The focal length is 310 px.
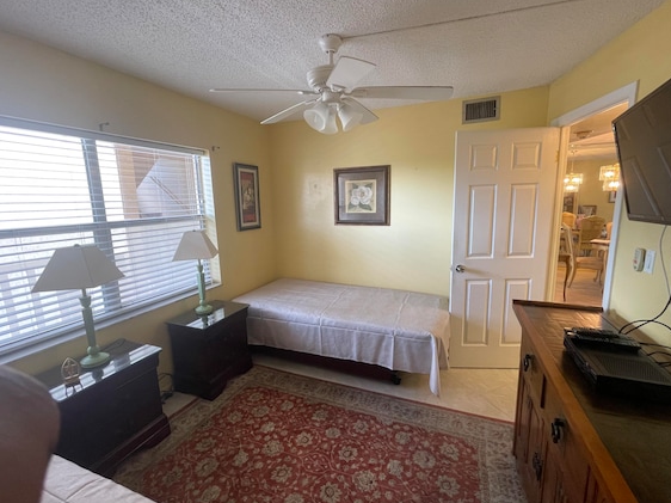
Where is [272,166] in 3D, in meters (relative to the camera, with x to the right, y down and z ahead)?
(-0.73, -0.99, 3.60)

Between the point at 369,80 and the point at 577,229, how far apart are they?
5.43 metres

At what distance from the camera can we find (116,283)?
213cm

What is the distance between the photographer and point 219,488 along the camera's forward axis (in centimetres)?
162

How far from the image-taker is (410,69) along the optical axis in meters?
2.12

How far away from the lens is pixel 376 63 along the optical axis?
2034 mm

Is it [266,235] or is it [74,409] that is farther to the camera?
[266,235]

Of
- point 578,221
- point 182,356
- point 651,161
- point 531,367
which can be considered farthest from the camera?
point 578,221

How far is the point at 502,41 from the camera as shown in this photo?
177 cm

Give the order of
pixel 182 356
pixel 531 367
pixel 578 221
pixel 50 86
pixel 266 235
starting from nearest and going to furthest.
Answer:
1. pixel 531 367
2. pixel 50 86
3. pixel 182 356
4. pixel 266 235
5. pixel 578 221

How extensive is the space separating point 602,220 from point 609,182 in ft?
2.99

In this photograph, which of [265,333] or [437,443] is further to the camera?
[265,333]

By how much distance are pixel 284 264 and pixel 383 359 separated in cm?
184

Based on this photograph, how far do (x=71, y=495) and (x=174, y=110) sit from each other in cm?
241

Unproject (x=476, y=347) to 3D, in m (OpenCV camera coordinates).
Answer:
(1.22, 0.82, 2.67)

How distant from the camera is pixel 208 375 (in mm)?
2313

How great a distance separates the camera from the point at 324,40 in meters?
1.69

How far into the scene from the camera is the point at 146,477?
168 cm

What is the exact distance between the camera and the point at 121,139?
6.87ft

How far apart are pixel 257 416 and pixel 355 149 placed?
2.56 m

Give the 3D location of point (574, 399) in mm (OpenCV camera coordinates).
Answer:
(737, 456, 955)

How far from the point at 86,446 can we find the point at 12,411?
183cm

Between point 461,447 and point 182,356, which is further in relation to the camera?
point 182,356
